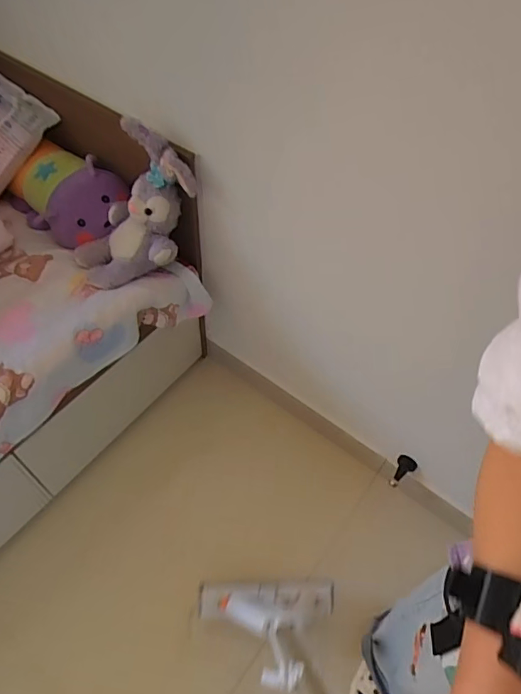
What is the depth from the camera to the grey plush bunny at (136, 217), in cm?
94.9
